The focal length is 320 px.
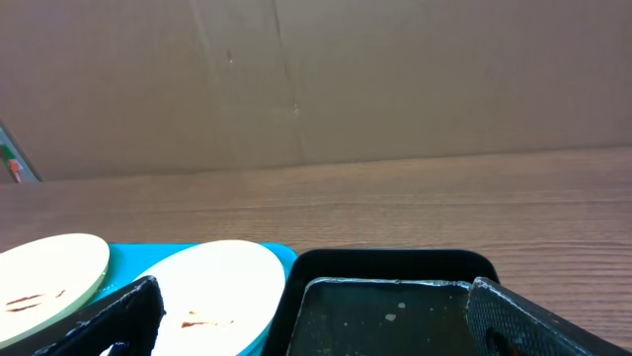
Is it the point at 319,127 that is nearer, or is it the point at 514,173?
the point at 514,173

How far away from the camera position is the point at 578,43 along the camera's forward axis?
473 millimetres

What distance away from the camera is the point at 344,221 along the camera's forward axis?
1.504 feet

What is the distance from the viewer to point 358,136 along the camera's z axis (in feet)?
2.00

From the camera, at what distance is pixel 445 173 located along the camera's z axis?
0.54 meters

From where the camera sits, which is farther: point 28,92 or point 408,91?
point 28,92

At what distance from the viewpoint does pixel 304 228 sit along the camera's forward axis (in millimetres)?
455

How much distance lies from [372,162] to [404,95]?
14.0cm

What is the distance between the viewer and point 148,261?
16.82 inches

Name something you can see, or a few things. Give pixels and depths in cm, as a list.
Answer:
- cardboard wall [316, 80]: 57.4 cm

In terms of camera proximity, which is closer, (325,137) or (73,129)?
(325,137)

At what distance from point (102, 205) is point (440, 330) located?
654mm

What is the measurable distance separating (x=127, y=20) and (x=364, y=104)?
463 millimetres

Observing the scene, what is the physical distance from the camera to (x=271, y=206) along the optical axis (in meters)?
0.53

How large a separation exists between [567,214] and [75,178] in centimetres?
101.7

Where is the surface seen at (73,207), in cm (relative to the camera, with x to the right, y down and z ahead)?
(-49.4, 6.3, 65.4)

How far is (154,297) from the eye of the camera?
93 millimetres

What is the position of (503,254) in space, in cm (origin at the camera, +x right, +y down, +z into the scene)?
(20.9, 8.5, 34.9)
